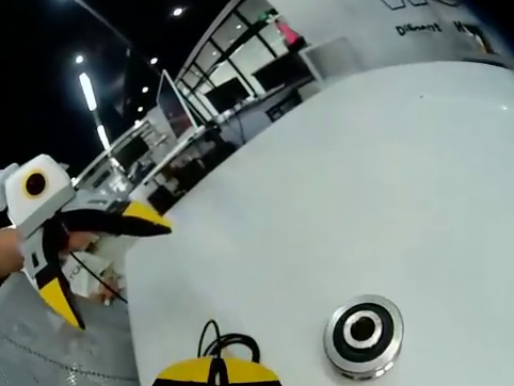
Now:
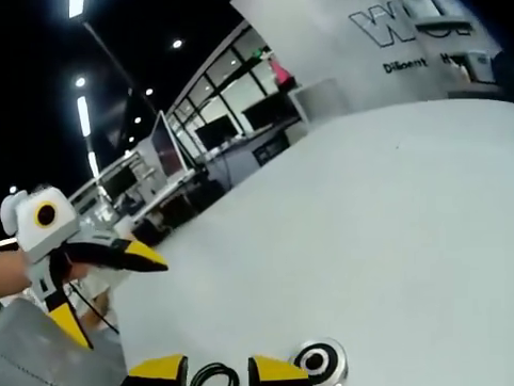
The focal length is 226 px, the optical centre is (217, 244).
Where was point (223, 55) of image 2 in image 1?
[227, 20]
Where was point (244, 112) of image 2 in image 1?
[254, 74]
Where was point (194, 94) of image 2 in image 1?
[201, 60]
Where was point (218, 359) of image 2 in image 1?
[237, 330]
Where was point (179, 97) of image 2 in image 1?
[186, 64]
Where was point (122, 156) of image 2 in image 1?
[132, 126]
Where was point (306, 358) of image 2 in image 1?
[351, 324]
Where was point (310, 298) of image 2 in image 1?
[346, 250]
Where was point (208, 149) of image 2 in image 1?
[220, 112]
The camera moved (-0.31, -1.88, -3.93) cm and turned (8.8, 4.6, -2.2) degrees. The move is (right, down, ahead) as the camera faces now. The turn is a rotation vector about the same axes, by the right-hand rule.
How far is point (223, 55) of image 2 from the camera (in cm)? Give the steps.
Match in image 1: (227, 20)
Lens distortion: too large to triangulate
Depth ≈ 271.5 cm
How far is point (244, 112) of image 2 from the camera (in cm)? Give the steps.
Match in image 1: (254, 74)
Lens distortion: too large to triangulate
Depth ≈ 299.9 cm
